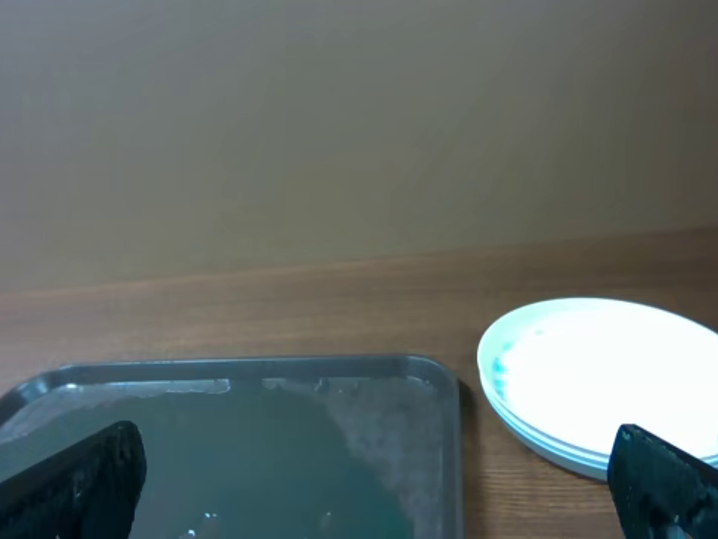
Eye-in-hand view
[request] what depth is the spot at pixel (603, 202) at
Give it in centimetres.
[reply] about 57.4cm
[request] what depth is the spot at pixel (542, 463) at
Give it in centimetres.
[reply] about 30.9cm
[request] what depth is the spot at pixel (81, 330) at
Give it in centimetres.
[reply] about 57.7cm
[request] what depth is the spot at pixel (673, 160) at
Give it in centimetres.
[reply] about 54.4cm
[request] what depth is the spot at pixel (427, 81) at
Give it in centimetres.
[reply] about 53.1cm
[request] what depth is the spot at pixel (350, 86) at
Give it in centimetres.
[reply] about 54.1cm
